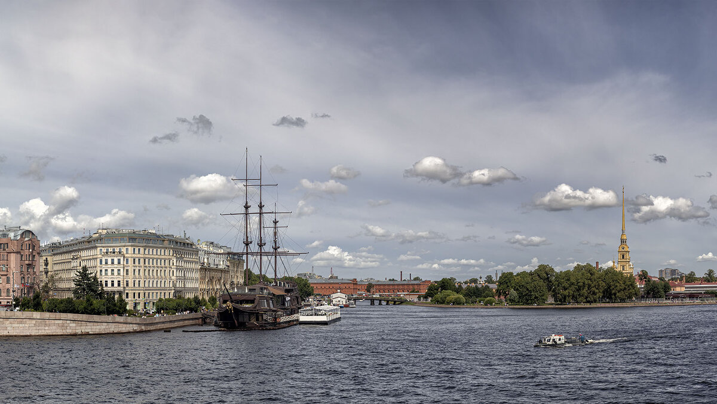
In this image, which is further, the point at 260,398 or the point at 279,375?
the point at 279,375

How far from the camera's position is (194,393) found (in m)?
58.6

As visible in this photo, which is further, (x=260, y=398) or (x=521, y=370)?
(x=521, y=370)

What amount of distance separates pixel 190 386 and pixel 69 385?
1094 centimetres

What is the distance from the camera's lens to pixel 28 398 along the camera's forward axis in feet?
182

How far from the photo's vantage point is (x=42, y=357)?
256 ft

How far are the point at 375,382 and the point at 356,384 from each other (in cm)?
225

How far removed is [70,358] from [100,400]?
25.6 m

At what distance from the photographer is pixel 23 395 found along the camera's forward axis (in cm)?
5659

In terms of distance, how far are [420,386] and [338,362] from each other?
19.0 m

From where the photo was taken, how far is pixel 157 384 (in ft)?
205

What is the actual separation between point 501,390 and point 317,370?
21792 mm

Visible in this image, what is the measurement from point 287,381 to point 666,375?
3793 cm

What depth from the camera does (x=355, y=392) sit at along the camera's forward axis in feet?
196

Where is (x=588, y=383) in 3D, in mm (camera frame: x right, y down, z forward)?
(21556, 16942, 63031)

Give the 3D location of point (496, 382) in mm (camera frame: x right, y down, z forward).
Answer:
(13182, 17139, 64188)

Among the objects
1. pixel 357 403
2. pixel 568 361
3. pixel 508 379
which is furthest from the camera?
pixel 568 361

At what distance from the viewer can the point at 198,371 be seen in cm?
7006

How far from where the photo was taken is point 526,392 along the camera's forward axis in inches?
2312

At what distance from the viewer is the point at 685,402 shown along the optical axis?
178 ft

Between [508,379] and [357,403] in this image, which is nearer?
[357,403]

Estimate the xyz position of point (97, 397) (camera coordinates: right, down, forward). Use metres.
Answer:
(-21.88, 16.35, 56.38)

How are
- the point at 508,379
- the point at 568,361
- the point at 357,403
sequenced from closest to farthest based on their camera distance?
the point at 357,403 → the point at 508,379 → the point at 568,361
